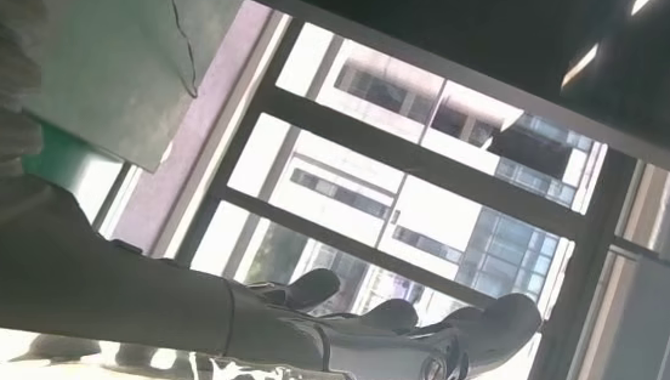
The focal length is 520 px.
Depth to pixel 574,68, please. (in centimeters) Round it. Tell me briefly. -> The z-distance from the camera to pixel 574,68 is 37 cm.
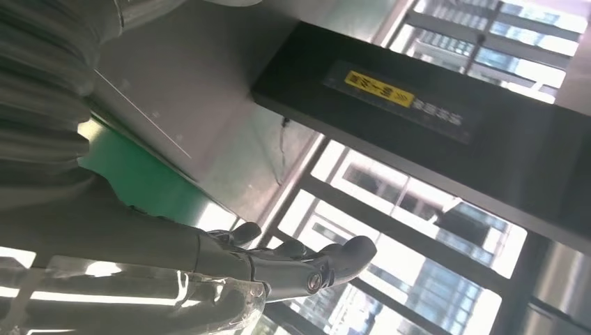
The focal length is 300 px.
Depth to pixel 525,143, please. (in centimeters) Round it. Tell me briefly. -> The z-distance from the camera to pixel 525,143 is 33 cm.
